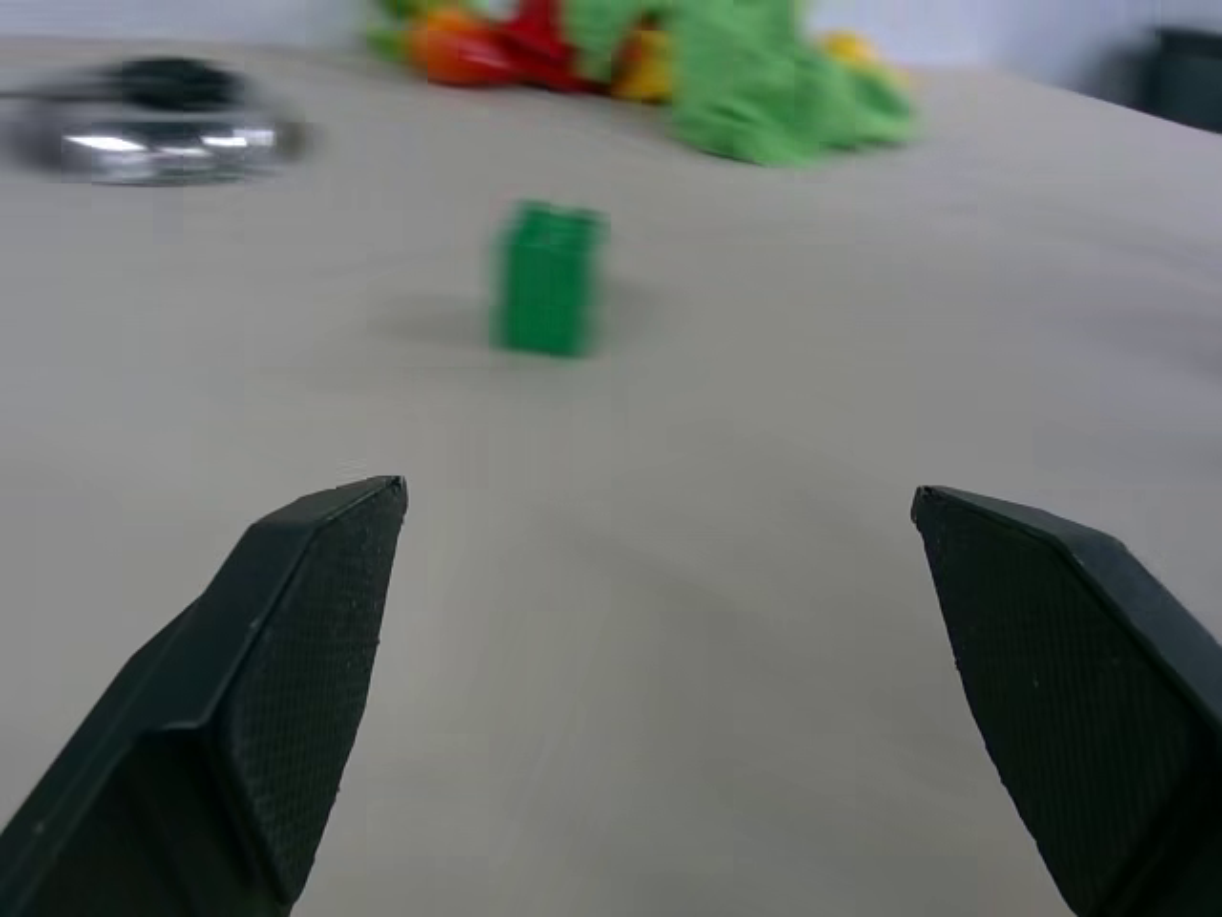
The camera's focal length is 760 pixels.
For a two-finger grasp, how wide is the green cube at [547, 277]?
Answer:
Probably around 3.3 centimetres.
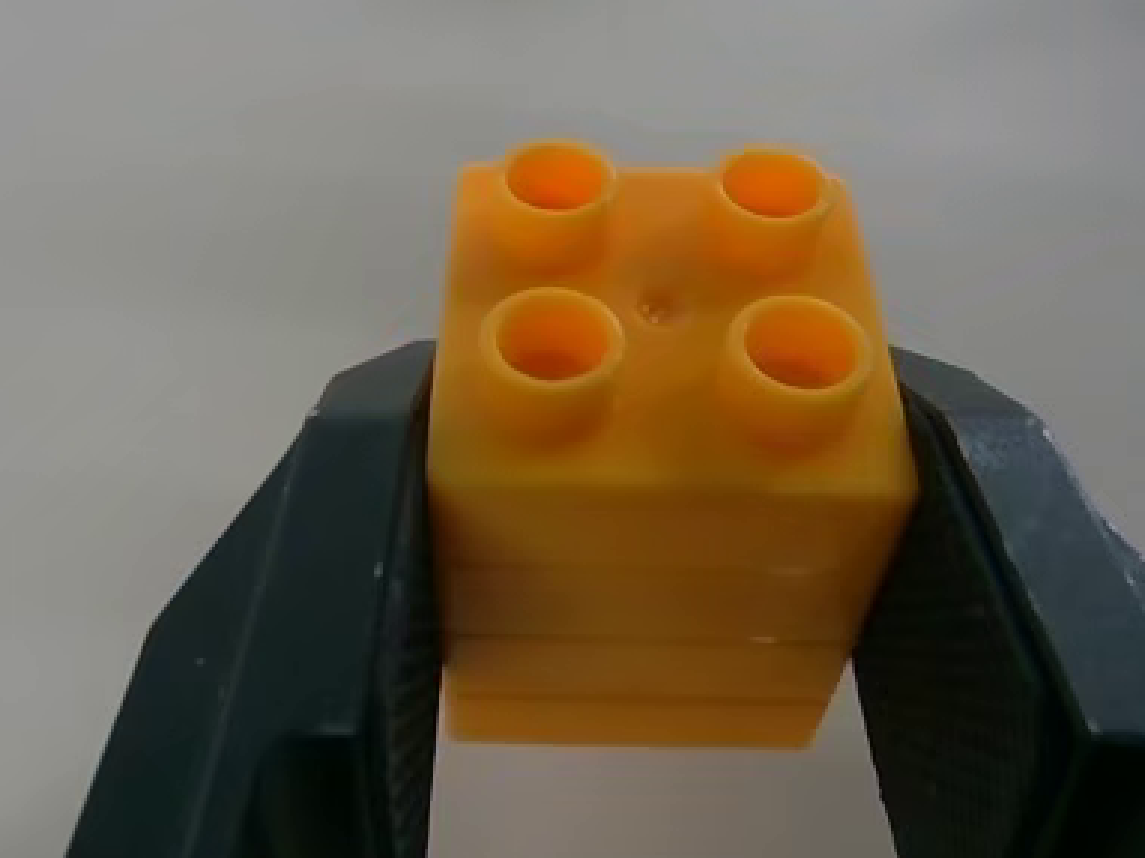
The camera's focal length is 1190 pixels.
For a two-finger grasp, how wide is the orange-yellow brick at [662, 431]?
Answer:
Probably around 3.1 centimetres.
